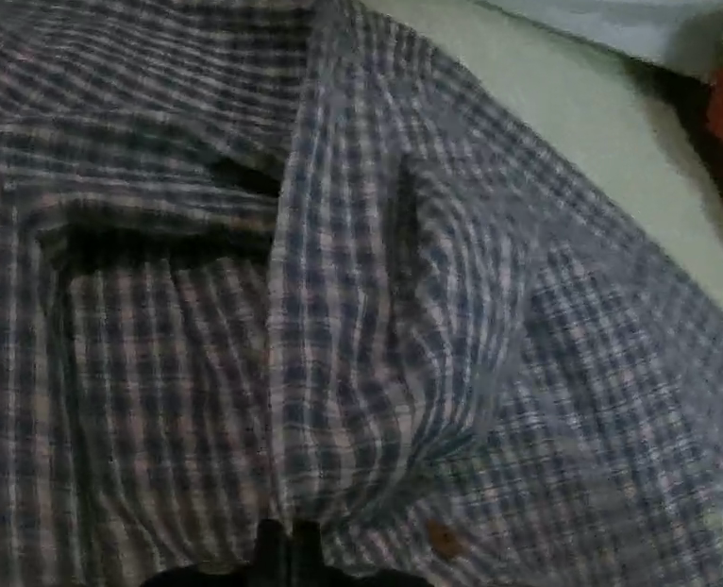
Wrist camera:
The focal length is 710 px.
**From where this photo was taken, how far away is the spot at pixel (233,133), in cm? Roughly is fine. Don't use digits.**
Twenty-seven centimetres

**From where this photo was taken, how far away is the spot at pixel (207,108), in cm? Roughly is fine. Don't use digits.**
Twenty-eight centimetres

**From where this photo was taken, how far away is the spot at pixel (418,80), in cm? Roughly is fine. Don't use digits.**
Thirty-six centimetres

